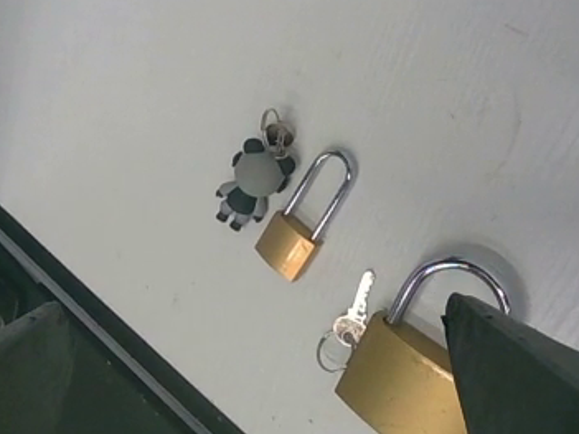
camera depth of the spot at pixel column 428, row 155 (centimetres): 29.8
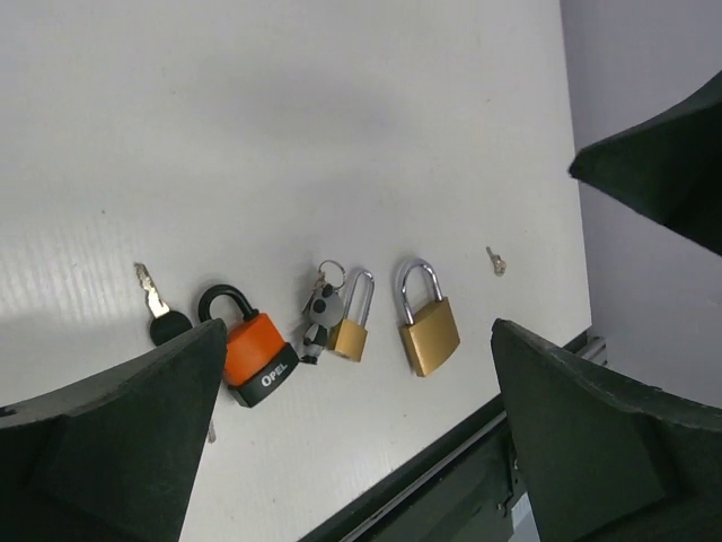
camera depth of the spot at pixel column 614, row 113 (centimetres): 72.3
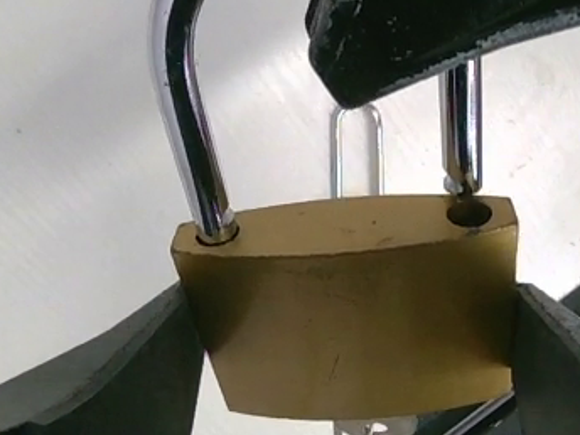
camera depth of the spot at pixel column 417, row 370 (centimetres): 13.2
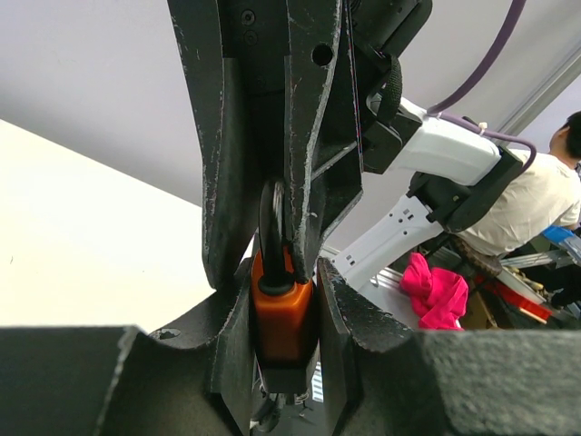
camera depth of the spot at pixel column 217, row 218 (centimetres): 12.3
